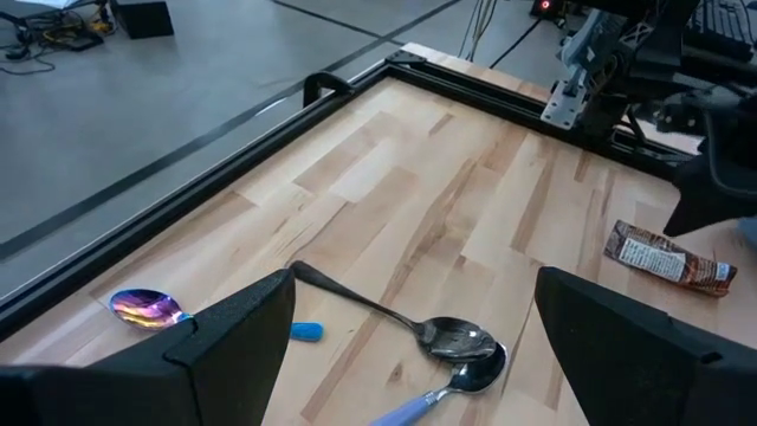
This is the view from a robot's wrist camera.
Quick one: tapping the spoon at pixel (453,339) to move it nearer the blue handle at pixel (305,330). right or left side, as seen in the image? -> right
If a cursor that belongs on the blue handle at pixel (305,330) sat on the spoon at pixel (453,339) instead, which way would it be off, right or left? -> right
